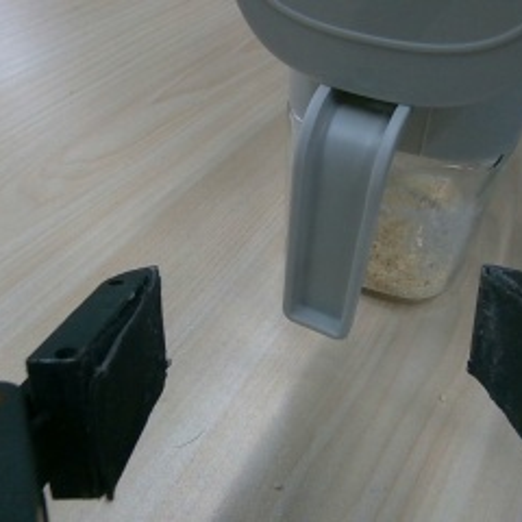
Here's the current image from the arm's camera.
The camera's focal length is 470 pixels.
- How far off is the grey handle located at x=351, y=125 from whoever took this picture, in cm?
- 11.1 cm
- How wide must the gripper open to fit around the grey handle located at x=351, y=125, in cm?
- 2.1 cm
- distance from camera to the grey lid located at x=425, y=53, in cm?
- 9.5 cm
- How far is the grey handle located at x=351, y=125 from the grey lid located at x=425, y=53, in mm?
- 22 mm
